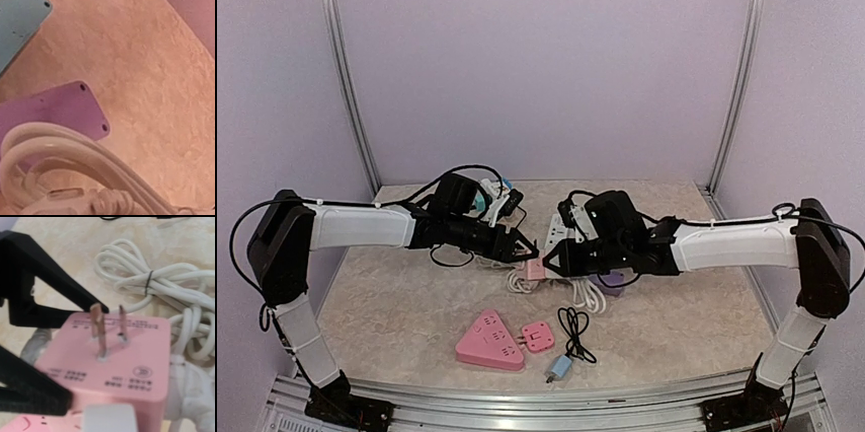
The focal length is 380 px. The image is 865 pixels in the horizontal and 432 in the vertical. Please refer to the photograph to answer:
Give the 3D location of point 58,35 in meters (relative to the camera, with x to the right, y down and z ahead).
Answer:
(-0.046, -0.070, 0.366)

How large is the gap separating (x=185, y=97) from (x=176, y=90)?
1.8cm

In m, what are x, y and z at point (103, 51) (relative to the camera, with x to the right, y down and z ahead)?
(-0.003, -0.059, 0.407)

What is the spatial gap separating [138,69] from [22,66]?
0.544 feet

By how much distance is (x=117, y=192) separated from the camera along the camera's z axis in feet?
0.502

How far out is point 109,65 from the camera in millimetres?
402

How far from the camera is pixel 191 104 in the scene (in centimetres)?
49.4

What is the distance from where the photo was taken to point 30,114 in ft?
0.821

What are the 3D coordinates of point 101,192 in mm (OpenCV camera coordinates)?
(-2, 34, 150)

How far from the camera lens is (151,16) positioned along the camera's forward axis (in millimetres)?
535

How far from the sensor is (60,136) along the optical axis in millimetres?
171

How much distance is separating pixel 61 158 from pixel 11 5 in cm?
17.0

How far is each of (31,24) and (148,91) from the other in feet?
0.589

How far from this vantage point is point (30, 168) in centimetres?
16.6

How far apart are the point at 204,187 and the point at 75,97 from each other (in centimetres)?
22.1

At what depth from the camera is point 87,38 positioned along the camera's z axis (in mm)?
398

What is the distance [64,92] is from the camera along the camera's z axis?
28.3cm
